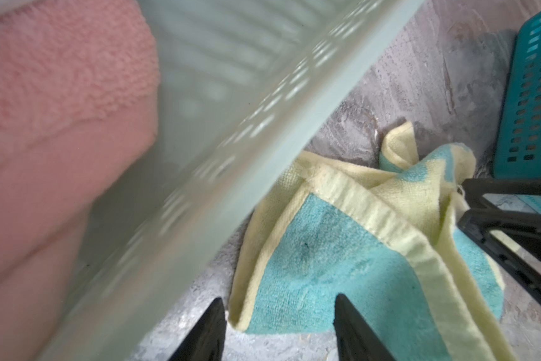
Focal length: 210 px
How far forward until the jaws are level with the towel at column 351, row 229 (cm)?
3.7 centimetres along the approach axis.
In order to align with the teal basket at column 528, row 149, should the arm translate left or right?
Easy: right.
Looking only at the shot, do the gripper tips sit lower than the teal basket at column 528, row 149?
Yes.
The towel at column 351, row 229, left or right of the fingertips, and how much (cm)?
4.3 centimetres right, approximately.
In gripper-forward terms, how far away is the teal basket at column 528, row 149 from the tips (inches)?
That'd be 6.0 inches.
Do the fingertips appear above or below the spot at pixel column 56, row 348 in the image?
In the image, the fingertips are above the spot at pixel column 56, row 348.
